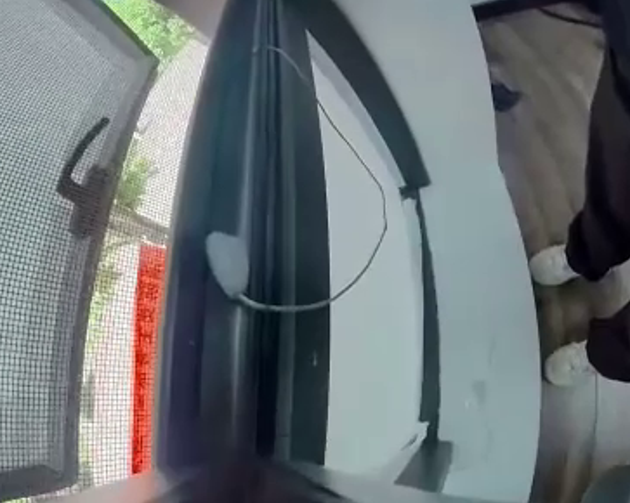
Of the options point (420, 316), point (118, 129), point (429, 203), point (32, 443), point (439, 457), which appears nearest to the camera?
point (32, 443)

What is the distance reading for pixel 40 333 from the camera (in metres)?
0.21

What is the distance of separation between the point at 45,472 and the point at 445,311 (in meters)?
1.02

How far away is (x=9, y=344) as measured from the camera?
164mm

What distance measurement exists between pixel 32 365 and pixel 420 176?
1.16m

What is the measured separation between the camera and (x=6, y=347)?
0.520 feet

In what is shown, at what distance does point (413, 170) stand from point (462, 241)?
29.2 centimetres

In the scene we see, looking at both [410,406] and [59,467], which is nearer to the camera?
[59,467]

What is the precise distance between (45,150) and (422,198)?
107.4cm

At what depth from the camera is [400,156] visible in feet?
2.96

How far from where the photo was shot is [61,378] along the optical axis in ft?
0.68

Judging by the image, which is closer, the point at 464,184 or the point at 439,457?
the point at 439,457

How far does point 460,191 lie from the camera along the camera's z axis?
0.95m

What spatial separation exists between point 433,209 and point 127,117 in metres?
0.95

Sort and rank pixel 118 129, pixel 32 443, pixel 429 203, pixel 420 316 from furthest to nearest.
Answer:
pixel 429 203 > pixel 420 316 > pixel 118 129 > pixel 32 443

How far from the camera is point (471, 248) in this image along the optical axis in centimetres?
86.6

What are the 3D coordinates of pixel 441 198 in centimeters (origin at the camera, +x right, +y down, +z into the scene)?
(45.8, -20.2, 97.8)

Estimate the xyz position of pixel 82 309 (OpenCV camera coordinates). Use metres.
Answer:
(-0.303, 0.060, 0.254)

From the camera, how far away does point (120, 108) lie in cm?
40.8

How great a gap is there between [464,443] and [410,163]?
2.956 ft

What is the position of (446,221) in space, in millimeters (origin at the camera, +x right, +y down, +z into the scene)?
(460, -119, 939)

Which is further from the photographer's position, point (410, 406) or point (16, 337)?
point (410, 406)

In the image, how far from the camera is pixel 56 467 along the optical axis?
0.15m
